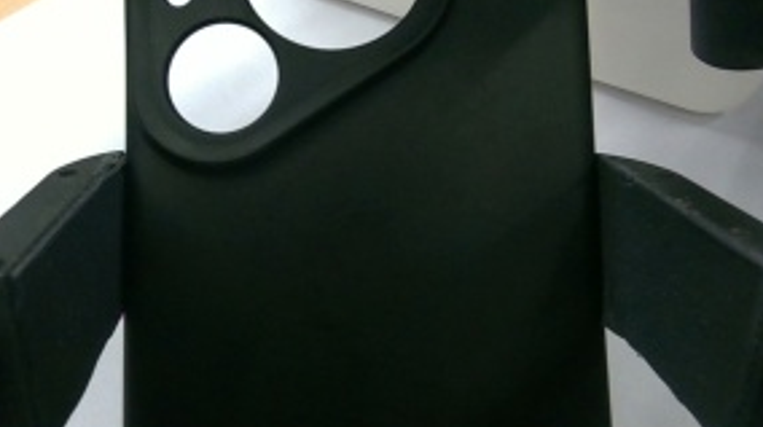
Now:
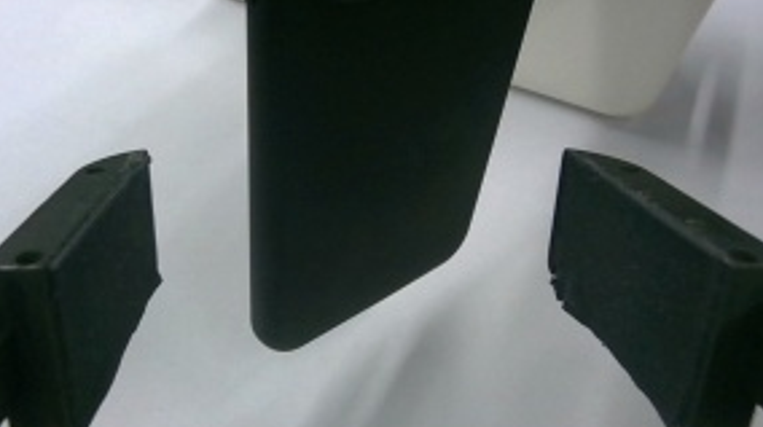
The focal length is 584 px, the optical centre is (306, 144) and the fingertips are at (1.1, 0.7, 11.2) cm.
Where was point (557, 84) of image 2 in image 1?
[638, 79]
